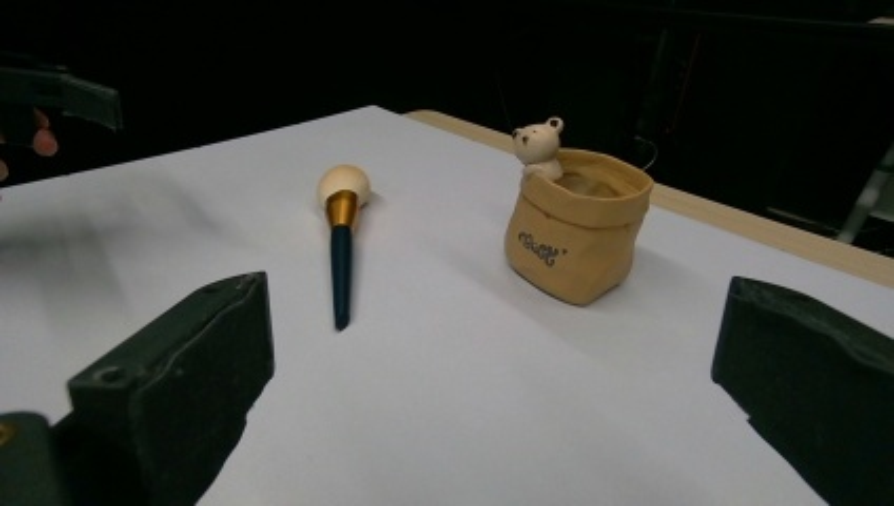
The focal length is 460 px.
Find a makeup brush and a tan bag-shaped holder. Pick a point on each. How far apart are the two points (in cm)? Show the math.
Makeup brush: at (342, 188), depth ≈ 38.0 cm
Tan bag-shaped holder: at (576, 222), depth ≈ 26.3 cm
Gap across the image ≈ 16.5 cm
Depth gap = 38.0 - 26.3 = 11.7 cm
Straight-line distance = √(gap across the image² + depth gap²) = √(16.5² + 11.7²) = 20.2 cm
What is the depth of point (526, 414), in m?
0.223
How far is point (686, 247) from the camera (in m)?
0.349
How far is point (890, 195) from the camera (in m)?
1.236
